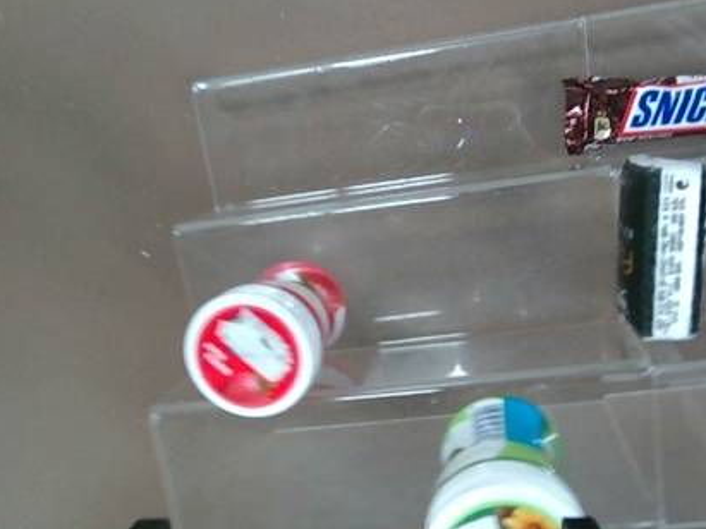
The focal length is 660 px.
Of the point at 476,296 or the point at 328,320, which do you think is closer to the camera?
the point at 328,320

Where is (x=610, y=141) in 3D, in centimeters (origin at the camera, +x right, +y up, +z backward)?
(14.3, 6.8, -35.9)

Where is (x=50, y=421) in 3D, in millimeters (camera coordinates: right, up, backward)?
(-222, -117, -502)

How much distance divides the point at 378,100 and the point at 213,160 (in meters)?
0.115

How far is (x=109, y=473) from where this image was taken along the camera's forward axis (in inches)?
19.74

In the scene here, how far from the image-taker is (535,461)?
22.0cm

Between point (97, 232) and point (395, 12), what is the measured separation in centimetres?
24.7

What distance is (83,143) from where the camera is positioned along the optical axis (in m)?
0.458

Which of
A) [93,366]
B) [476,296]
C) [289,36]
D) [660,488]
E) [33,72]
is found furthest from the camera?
[93,366]

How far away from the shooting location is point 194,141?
1.456ft

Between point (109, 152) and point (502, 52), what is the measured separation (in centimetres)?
26.3

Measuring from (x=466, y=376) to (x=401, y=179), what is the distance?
167mm

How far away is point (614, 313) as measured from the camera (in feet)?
1.073

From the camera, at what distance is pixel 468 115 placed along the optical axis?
408 mm

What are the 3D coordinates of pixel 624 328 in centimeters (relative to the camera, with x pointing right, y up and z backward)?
(13.6, -3.2, -31.9)

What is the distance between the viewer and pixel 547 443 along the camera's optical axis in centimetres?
24.8

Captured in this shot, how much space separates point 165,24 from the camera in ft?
1.423

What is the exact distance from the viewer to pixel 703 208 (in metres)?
0.260

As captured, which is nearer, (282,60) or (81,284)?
(282,60)

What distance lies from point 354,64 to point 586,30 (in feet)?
0.461

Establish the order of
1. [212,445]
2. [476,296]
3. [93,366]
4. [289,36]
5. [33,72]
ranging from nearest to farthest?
[212,445] → [476,296] → [289,36] → [33,72] → [93,366]

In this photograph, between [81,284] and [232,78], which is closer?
[232,78]

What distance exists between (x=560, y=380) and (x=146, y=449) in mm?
333
